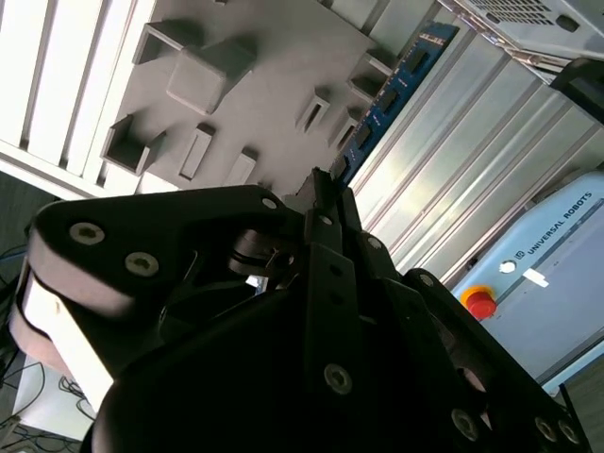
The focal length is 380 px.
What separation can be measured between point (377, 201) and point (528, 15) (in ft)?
0.728

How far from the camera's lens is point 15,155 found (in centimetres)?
38.2

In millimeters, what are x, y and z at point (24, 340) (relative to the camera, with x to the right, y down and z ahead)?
(-65, 27, 86)

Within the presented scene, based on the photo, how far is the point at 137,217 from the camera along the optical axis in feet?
0.277

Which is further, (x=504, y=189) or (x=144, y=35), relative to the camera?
(x=504, y=189)

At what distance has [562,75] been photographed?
0.700 feet

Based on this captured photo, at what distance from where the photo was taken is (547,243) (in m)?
0.380

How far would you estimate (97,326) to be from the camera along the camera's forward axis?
0.070 metres

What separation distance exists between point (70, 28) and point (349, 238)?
33.5 centimetres

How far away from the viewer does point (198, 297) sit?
95 mm

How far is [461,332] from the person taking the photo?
10.7 centimetres

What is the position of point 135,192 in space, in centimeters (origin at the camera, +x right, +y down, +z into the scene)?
(-18.1, -3.3, 40.7)

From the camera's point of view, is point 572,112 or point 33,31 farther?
point 572,112

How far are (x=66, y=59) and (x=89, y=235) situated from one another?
34.3 cm

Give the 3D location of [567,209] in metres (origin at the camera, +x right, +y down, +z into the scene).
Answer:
(0.259, -0.014, 0.359)

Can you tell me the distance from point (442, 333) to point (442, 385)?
0.039 metres

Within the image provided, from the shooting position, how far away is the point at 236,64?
0.852ft

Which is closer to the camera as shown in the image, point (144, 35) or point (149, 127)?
point (144, 35)

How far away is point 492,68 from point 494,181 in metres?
0.114

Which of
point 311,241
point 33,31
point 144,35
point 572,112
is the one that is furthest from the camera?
point 572,112

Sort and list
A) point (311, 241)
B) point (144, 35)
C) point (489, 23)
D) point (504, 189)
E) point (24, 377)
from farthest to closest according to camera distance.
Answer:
point (24, 377) > point (504, 189) > point (144, 35) > point (489, 23) > point (311, 241)

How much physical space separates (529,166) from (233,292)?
37.7 cm

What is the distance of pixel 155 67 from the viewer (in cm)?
32.8
